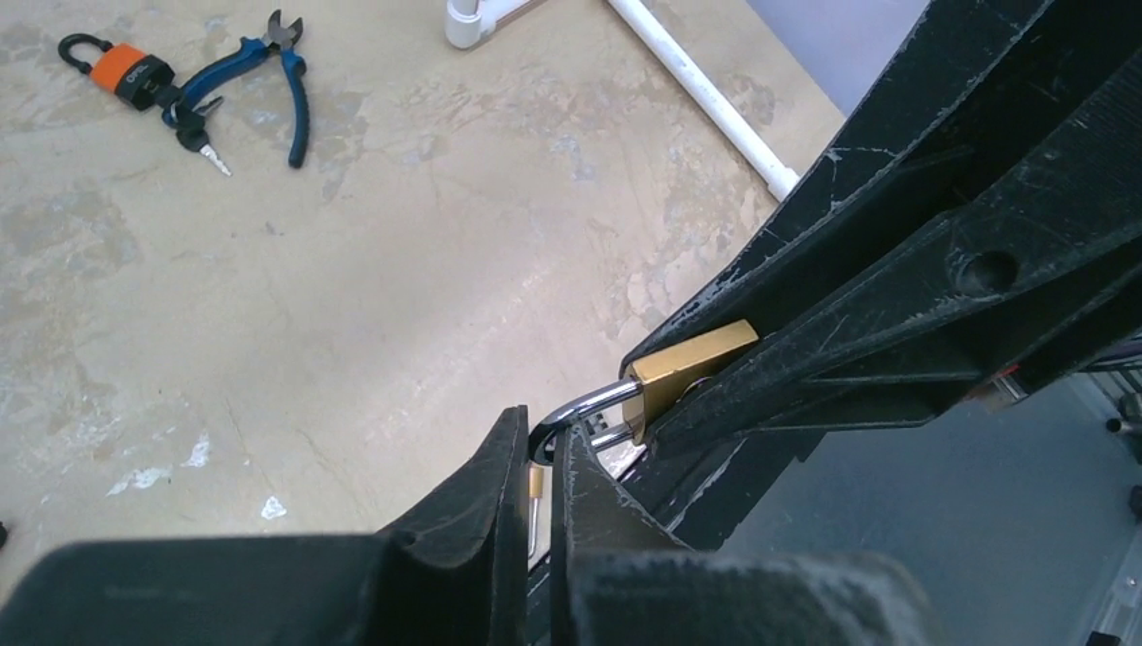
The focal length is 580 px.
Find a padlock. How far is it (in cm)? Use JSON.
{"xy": [128, 73], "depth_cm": 46.8}
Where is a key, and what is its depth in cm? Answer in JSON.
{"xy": [191, 137], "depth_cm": 48.7}
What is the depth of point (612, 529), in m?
0.078
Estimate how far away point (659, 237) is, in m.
0.612
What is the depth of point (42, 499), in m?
0.407
